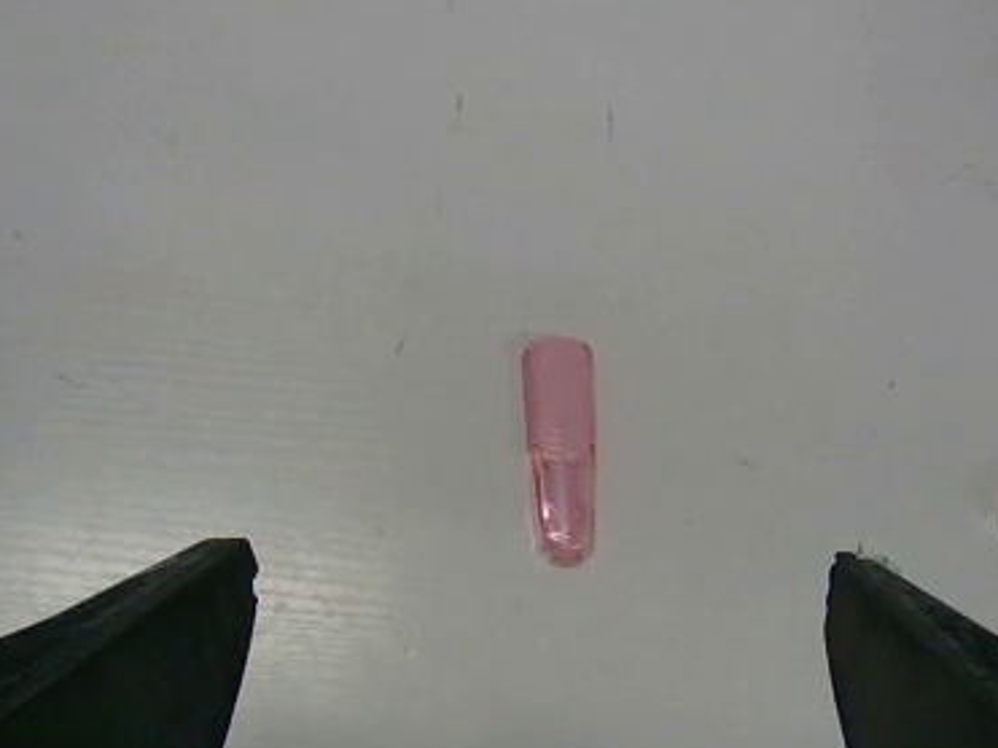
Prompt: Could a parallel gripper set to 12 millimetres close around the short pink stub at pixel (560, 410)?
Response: No.

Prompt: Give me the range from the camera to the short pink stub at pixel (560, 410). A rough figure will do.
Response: 396 millimetres.

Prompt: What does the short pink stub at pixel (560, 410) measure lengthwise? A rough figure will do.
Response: 86 millimetres.

